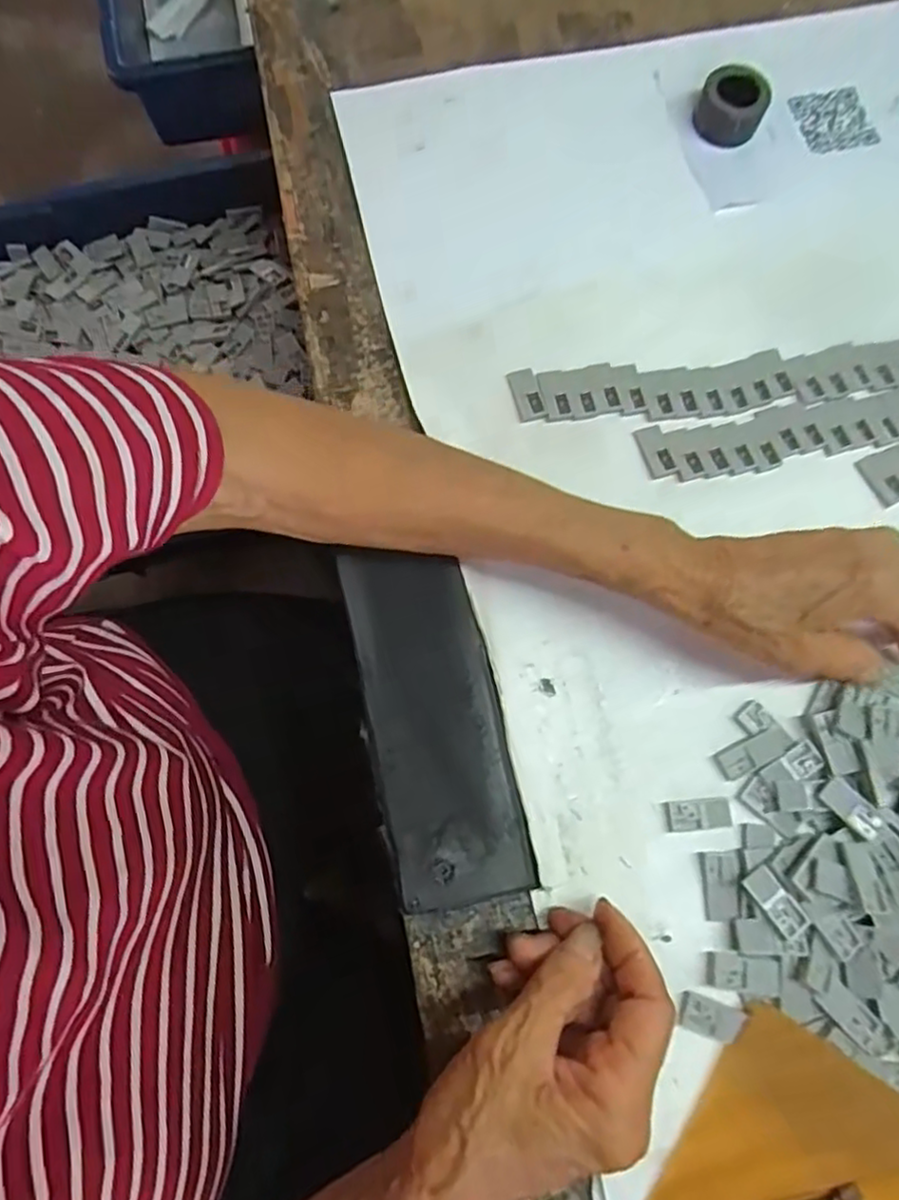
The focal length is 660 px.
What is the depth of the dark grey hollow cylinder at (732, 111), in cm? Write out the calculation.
Endpoints: (749, 66), (710, 145)
True span ≈ 5.0 cm
Span in pixels = √((749 − 710)² + (145 − 66)²) = 88 px
Depth = focal length × true span / span in pixels = 660 × 5.0 / 88 = 37.5 cm
